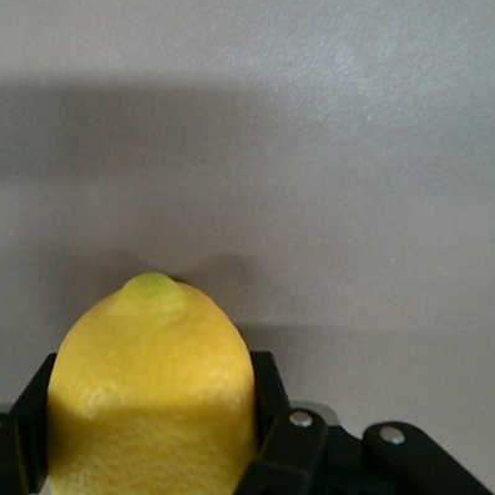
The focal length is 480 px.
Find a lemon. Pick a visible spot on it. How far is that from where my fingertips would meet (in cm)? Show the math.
Where the fingertips would meet: at (159, 373), depth ≈ 16.4 cm
Lemon: at (151, 394), depth ≈ 11.0 cm
Ahead = object depth - fingertip depth = 11.0 - 16.4 = -5.4 cm
Right of the fingertips ≈ 0.2 cm
Down from the fingertips ≈ -1.5 cm
Distance = √(ahead² + right² + down²) = √((-5.4)² + 0.2² + (-1.5)²) = 5.6 cm
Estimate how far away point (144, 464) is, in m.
0.106
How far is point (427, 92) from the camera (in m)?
0.145
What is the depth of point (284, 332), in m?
0.162
